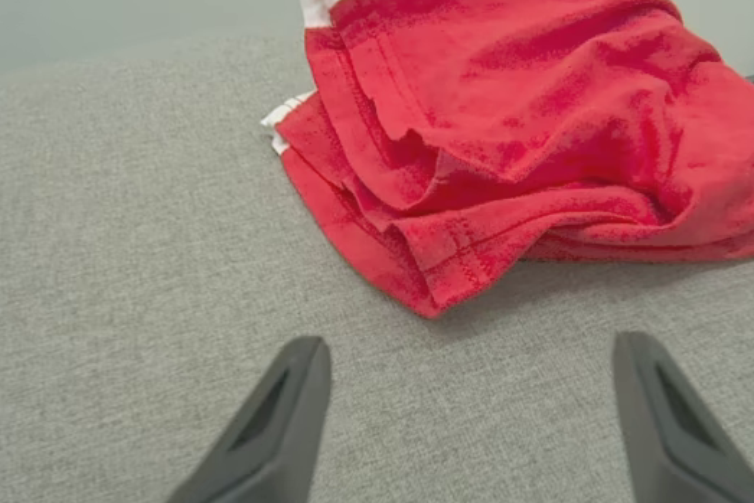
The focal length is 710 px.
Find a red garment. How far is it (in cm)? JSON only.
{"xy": [532, 126], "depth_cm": 22.6}
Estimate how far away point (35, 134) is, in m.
0.315
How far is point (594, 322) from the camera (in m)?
0.220
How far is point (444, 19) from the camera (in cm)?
28.2
